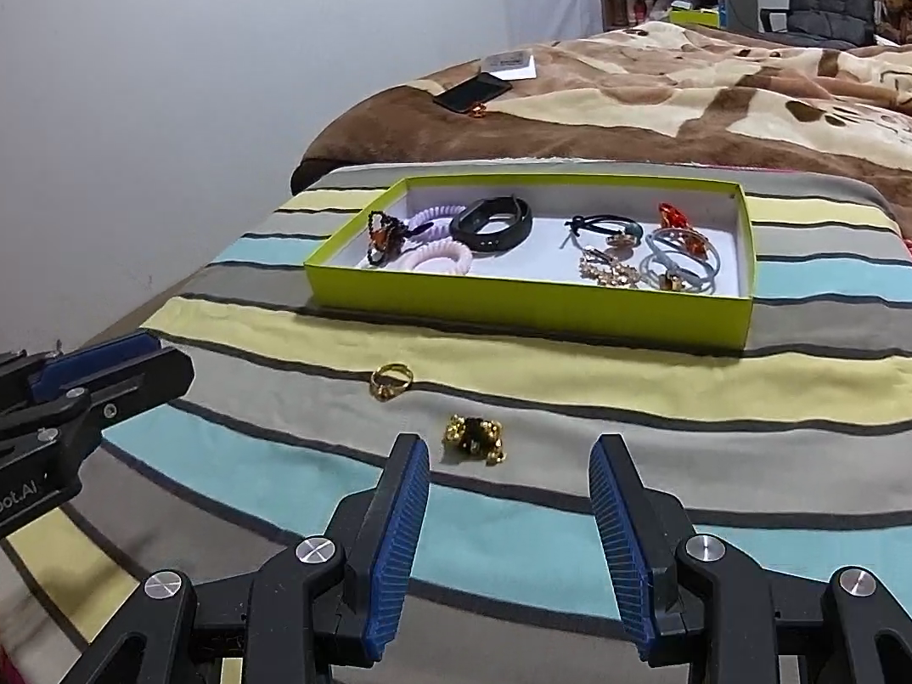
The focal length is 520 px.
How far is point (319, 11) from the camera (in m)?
1.41
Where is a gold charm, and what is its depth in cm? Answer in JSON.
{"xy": [475, 438], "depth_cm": 22.5}
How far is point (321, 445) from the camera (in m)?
0.24
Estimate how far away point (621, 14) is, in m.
2.35
